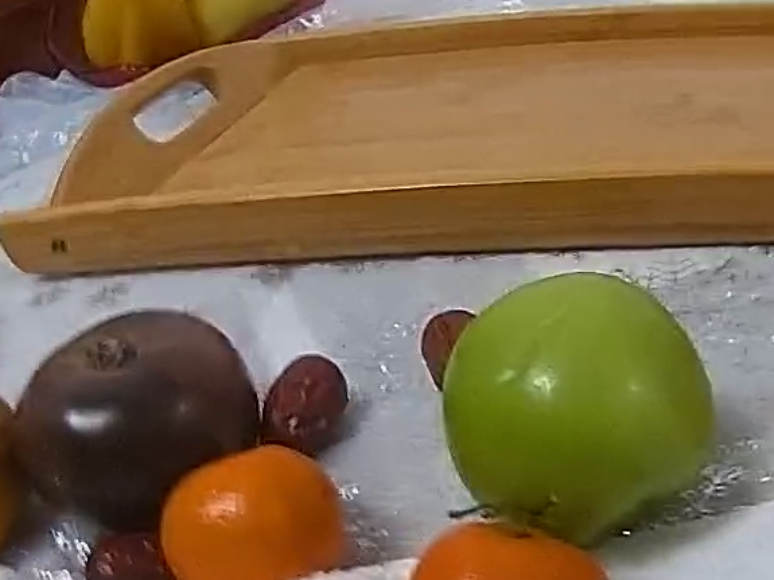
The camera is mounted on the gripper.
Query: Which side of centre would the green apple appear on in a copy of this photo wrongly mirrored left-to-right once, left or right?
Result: Left
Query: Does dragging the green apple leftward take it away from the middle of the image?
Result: No
